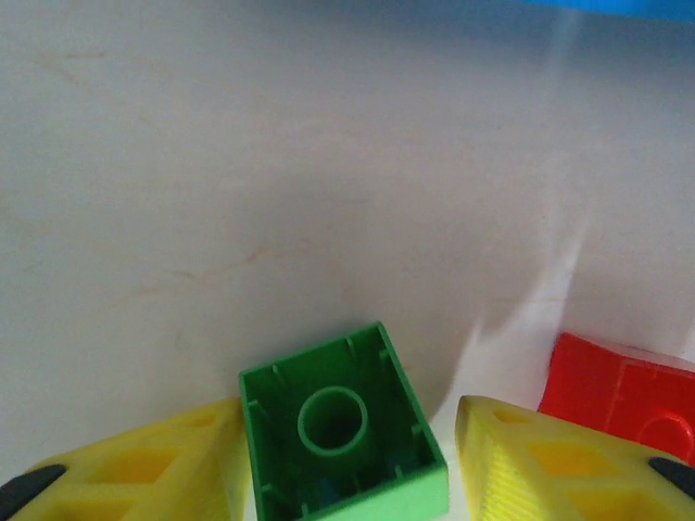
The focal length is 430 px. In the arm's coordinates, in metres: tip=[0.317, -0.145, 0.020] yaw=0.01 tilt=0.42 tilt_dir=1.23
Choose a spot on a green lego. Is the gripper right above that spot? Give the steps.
Green lego: pixel (339, 434)
Going straight down, the gripper lands at: (355, 418)
Error right in the image ≈ -0.004 m
Error up in the image ≈ 0.000 m
Image right, in the arm's axes = (cos(yaw), sin(yaw)) = (cos(0.01), sin(0.01)) = (1.000, 0.010)
Image up, in the arm's axes = (-sin(yaw), cos(yaw)) = (-0.010, 1.000)
Move = error right × image right + error up × image up = -0.004 × (1.000, 0.010) + 0.000 × (-0.010, 1.000) = (-0.004, 0.000) m
Target = tip + move = (0.317, -0.145) + (-0.004, 0.000) = (0.313, -0.145) m
Length of the move = √((-0.004)² + 0.000²) = 0.004 m
Lined up (within 0.02 m)? 0.004 < 0.02, so yes
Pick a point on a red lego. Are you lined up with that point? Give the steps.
Red lego: pixel (619, 384)
Going straight down, the gripper lands at: (355, 418)
Error right in the image ≈ 0.050 m
Error up in the image ≈ 0.010 m
Image right, in the arm's axes = (cos(yaw), sin(yaw)) = (cos(0.01), sin(0.01)) = (1.000, 0.010)
Image up, in the arm's axes = (-sin(yaw), cos(yaw)) = (-0.010, 1.000)
Move = error right × image right + error up × image up = 0.050 × (1.000, 0.010) + 0.010 × (-0.010, 1.000) = (0.050, 0.011) m
Target = tip + move = (0.317, -0.145) + (0.050, 0.011) = (0.367, -0.134) m
Length of the move = √(0.050² + 0.011²) = 0.051 m
Lined up (within 0.02 m)? 0.051 ≥ 0.02, so no
